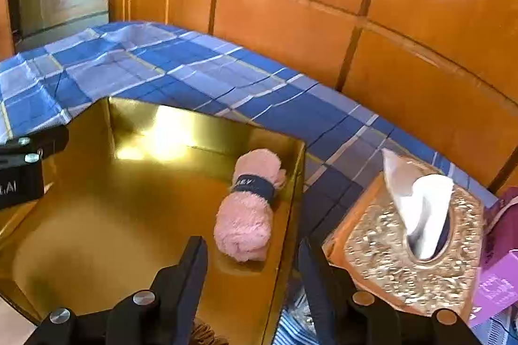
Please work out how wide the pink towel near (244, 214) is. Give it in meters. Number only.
0.045
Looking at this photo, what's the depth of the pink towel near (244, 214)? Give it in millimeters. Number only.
251
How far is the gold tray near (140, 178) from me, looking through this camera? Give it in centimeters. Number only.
31.8
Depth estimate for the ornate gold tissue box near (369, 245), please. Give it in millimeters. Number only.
169
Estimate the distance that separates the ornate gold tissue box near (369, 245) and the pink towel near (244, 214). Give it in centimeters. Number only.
11.6
